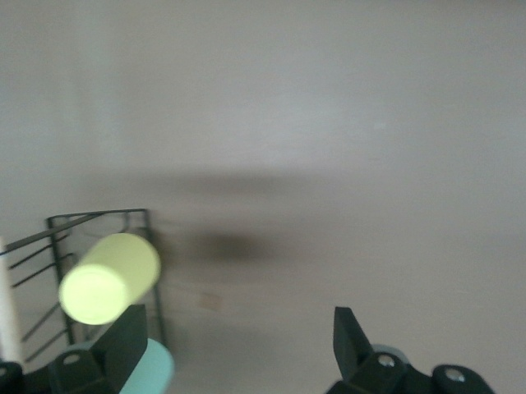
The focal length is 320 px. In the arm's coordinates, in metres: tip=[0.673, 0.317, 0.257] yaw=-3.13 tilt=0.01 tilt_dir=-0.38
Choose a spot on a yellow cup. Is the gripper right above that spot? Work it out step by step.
Yellow cup: at (107, 280)
Going straight down, the gripper lands at: (257, 220)
Gap right in the picture ≈ -0.130 m
Gap up in the picture ≈ -0.025 m
Picture right, in the arm's axes = (cos(yaw), sin(yaw)) = (cos(-3.13), sin(-3.13)) = (-1.000, -0.012)
Picture up, in the arm's axes = (-sin(yaw), cos(yaw)) = (0.012, -1.000)
Move = gap right · picture right + gap up · picture up = -0.130 · (-1.000, -0.012) + (-0.025) · (0.012, -1.000) = (0.130, 0.027) m
Goal = tip + move = (0.673, 0.317) + (0.130, 0.027) = (0.803, 0.344) m
Distance to move = √(0.130² + 0.027²) = 0.133 m
Lined up (within 0.02 m)? 0.133 ≥ 0.02, so no
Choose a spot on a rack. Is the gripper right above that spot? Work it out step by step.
Rack: at (147, 222)
Going straight down, the gripper lands at: (257, 220)
Gap right in the picture ≈ -0.145 m
Gap up in the picture ≈ 0.001 m
Picture right, in the arm's axes = (cos(yaw), sin(yaw)) = (cos(-3.13), sin(-3.13)) = (-1.000, -0.012)
Picture up, in the arm's axes = (-sin(yaw), cos(yaw)) = (0.012, -1.000)
Move = gap right · picture right + gap up · picture up = -0.145 · (-1.000, -0.012) + 0.001 · (0.012, -1.000) = (0.145, 0.001) m
Goal = tip + move = (0.673, 0.317) + (0.145, 0.001) = (0.818, 0.318) m
Distance to move = √(0.145² + 0.001²) = 0.145 m
Lined up (within 0.02 m)? 0.145 ≥ 0.02, so no
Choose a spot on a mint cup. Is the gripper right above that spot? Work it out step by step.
Mint cup: at (157, 369)
Going straight down, the gripper lands at: (257, 220)
Gap right in the picture ≈ -0.107 m
Gap up in the picture ≈ -0.144 m
Picture right, in the arm's axes = (cos(yaw), sin(yaw)) = (cos(-3.13), sin(-3.13)) = (-1.000, -0.012)
Picture up, in the arm's axes = (-sin(yaw), cos(yaw)) = (0.012, -1.000)
Move = gap right · picture right + gap up · picture up = -0.107 · (-1.000, -0.012) + (-0.144) · (0.012, -1.000) = (0.105, 0.145) m
Goal = tip + move = (0.673, 0.317) + (0.105, 0.145) = (0.778, 0.462) m
Distance to move = √(0.105² + 0.145²) = 0.179 m
Lined up (within 0.02 m)? 0.179 ≥ 0.02, so no
